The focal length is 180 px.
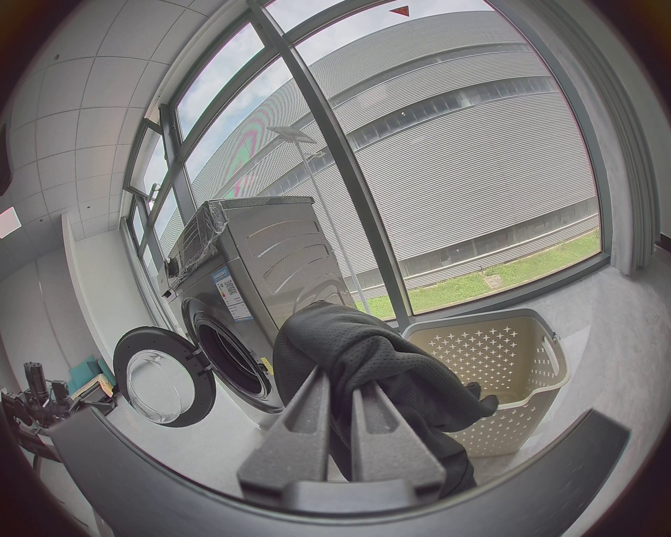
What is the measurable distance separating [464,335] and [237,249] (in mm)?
596

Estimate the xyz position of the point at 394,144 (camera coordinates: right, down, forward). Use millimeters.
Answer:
(275, -579, 733)

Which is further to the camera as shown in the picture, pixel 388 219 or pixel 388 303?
pixel 388 303

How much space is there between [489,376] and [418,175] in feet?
2.781

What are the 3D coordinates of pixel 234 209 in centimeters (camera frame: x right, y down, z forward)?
(-20.1, -11.5, 32.2)

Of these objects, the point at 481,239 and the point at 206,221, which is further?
the point at 481,239

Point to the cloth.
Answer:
(363,350)

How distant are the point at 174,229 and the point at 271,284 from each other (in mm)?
2280

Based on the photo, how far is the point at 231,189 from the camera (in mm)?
1218

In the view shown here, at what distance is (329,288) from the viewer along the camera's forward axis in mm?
542

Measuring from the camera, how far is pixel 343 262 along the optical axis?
3.327 feet

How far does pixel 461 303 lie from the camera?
87.7 centimetres

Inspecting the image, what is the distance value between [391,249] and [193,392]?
3.551 feet

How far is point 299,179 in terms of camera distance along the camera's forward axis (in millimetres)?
970

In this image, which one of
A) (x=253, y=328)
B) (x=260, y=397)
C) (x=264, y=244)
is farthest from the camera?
(x=260, y=397)

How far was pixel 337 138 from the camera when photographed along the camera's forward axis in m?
0.723

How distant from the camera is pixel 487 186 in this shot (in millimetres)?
645

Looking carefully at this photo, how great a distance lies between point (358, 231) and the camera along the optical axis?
917mm
